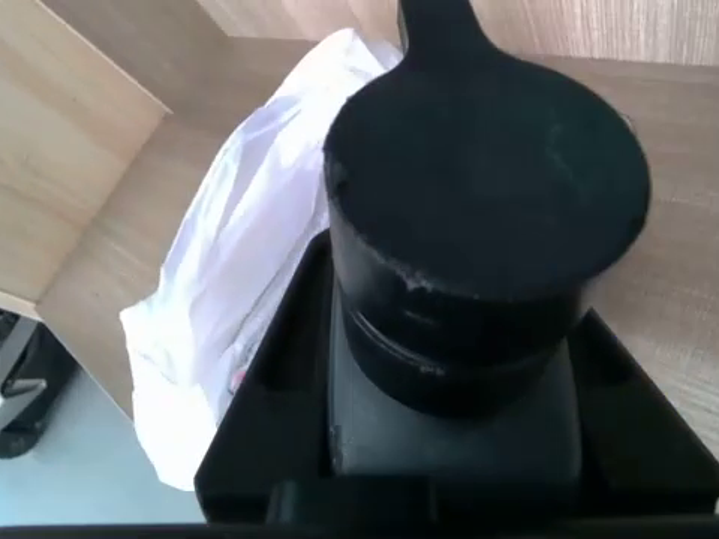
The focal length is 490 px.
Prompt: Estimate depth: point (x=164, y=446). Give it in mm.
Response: Approx. 370mm.

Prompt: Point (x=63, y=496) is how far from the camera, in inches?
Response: Approx. 57.2in.

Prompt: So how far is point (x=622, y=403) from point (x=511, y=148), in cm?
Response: Approx. 5.0cm.

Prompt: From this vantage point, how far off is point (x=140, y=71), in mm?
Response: Approx. 639mm.

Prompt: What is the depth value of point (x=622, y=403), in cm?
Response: Approx. 7.8cm.

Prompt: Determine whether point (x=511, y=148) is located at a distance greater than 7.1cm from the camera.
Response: No.

